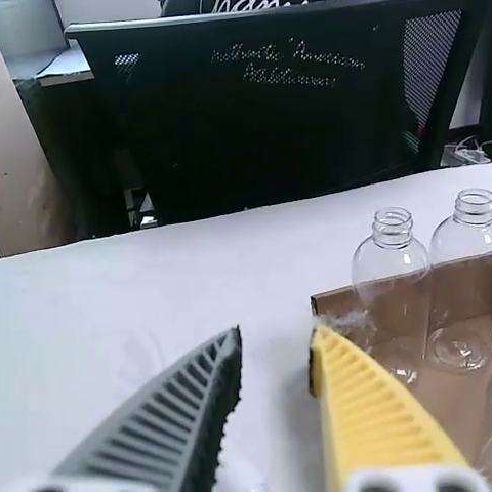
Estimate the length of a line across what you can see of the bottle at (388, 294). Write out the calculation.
Real size ≈ 4.0 cm
Opposite edges: (356, 293), (427, 296)
Size in the image = √((427 - 356)² + (296 - 293)²) = 71 px
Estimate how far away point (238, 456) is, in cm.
25.5
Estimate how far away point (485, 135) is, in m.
2.157
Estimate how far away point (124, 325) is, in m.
0.360
